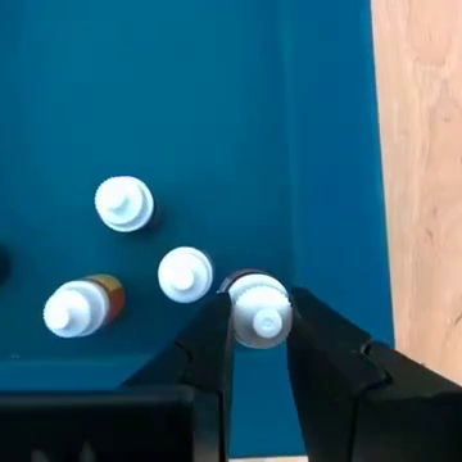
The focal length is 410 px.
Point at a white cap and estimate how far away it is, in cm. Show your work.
Location: (126, 204)
Opposite edges: (111, 177), (137, 229)
Apparent size = √((137 - 111)² + (229 - 177)²) = 58 px
True size ≈ 2.0 cm
Distance = focal length × true size / apparent size = 410 × 2.0 / 58 = 14.1 cm
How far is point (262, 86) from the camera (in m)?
0.178
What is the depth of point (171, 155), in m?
0.175
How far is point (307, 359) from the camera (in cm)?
8.0
